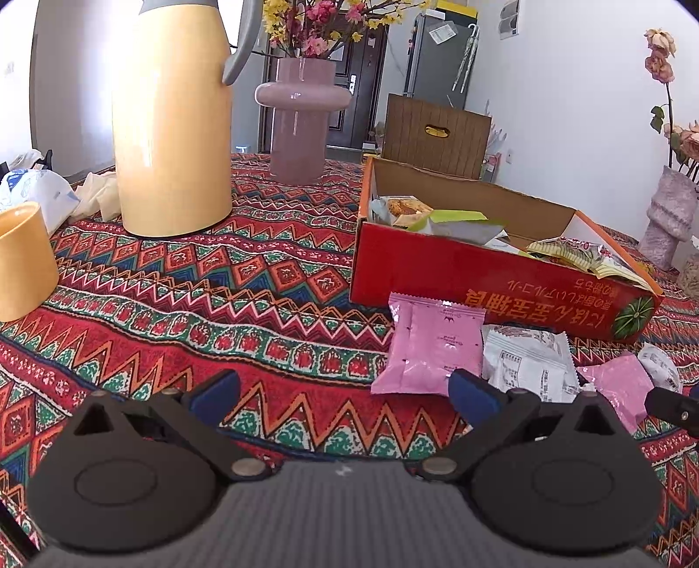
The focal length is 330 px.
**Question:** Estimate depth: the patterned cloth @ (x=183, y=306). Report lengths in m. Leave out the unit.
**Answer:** 0.221

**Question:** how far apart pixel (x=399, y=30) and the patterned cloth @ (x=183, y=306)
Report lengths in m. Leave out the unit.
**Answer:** 4.711

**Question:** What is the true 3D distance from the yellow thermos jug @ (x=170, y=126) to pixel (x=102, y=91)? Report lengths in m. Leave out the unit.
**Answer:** 3.168

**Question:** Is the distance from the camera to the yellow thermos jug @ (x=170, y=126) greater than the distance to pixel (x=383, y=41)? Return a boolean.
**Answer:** False

